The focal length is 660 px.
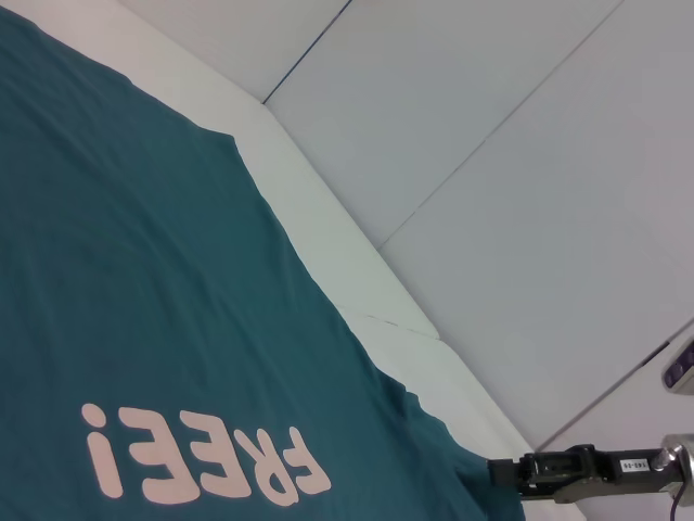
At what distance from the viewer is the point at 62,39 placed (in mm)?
650

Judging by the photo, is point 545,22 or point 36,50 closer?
point 36,50

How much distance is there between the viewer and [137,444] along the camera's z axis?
31.2 centimetres

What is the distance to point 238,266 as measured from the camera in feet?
1.811

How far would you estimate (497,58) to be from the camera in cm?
94.6

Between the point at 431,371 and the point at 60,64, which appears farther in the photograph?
the point at 431,371

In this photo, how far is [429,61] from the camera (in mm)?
1009

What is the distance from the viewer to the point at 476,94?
0.959 metres

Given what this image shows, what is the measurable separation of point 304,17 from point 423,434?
79.1 centimetres

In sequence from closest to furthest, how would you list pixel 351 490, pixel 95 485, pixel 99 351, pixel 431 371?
pixel 95 485
pixel 99 351
pixel 351 490
pixel 431 371

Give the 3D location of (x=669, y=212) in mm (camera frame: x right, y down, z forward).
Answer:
(396, -63, 803)

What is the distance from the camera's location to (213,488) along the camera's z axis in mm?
328

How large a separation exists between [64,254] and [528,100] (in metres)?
0.712

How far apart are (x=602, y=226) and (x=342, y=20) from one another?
0.562 metres

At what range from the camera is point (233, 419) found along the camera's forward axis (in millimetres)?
385

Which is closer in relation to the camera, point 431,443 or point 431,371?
point 431,443

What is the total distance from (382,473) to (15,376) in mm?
272

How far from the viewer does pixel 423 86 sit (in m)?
1.011

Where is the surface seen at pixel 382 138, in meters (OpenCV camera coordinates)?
(0.067, -0.200, 1.044)

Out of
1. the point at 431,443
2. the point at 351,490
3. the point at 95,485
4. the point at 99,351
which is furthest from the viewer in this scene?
the point at 431,443

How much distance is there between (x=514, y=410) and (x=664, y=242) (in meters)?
0.277

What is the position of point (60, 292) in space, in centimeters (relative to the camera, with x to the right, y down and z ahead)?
(-14.8, 1.5, 35.3)

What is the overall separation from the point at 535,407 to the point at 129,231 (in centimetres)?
59.1
